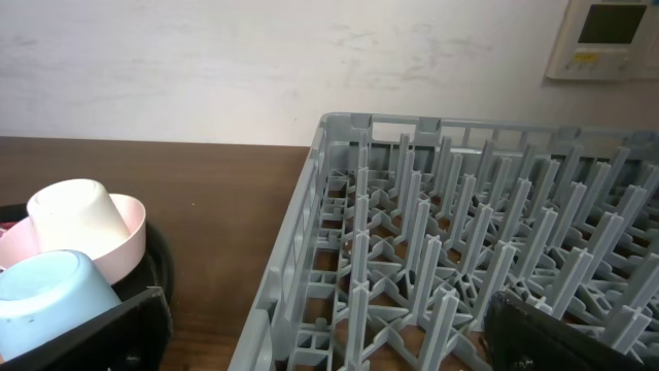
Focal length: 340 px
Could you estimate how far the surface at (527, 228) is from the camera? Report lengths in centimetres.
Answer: About 39 centimetres
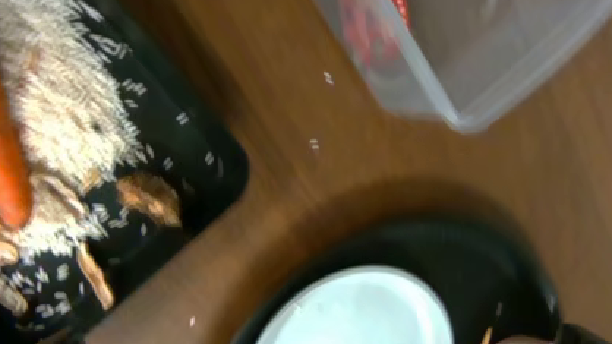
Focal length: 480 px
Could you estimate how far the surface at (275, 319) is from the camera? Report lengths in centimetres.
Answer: About 34 centimetres
